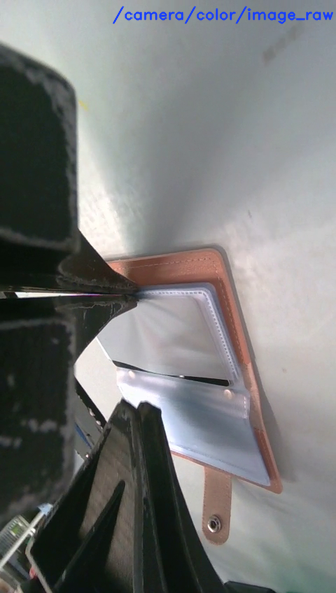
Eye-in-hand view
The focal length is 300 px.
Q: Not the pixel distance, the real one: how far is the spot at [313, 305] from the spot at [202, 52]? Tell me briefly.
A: approx 0.088 metres
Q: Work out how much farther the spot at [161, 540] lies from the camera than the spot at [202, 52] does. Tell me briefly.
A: Roughly 0.064 metres farther from the camera.
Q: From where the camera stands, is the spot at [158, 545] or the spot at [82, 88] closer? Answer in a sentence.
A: I'd say the spot at [82, 88].
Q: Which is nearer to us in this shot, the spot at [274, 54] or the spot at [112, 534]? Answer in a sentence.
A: It's the spot at [274, 54].
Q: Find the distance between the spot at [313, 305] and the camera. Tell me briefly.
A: About 0.109 metres.
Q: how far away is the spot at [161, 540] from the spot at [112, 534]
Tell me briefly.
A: Looks like 0.027 metres.
